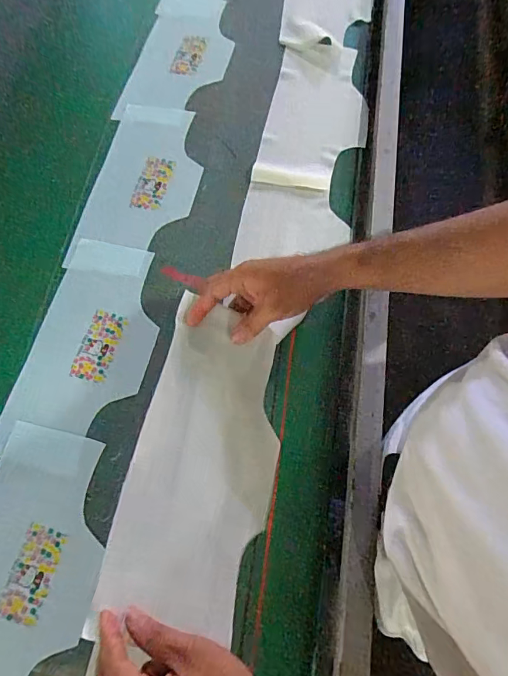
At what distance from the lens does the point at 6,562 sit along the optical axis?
1.692 ft

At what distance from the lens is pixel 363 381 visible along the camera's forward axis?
1.899ft

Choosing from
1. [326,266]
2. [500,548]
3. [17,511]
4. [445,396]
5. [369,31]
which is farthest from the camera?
[369,31]

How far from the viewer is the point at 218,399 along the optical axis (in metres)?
0.465

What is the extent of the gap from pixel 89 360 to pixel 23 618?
0.305 meters

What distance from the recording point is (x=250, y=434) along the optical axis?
46.5cm

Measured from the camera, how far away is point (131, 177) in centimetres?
72.2

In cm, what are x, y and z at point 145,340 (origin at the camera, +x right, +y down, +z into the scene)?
(-15.1, 0.3, 61.3)

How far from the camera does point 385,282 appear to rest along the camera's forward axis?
440 millimetres

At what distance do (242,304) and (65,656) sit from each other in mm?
429

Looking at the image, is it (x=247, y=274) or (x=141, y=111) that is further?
(x=141, y=111)

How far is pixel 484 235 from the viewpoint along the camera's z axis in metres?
0.393

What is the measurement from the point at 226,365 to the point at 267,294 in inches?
3.55

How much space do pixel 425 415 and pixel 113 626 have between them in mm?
315

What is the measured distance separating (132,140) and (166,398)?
0.515 m

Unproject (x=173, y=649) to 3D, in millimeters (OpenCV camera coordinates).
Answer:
(-61, 236, 333)

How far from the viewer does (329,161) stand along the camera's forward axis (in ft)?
2.281

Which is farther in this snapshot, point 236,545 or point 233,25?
point 233,25

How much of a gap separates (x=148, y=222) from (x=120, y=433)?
0.324 m

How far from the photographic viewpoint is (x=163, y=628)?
0.340 meters

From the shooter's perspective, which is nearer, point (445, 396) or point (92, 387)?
point (445, 396)

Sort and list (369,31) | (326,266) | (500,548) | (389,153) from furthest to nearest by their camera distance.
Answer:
(369,31)
(389,153)
(326,266)
(500,548)

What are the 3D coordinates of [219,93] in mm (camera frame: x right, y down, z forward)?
(-65, -453, 814)
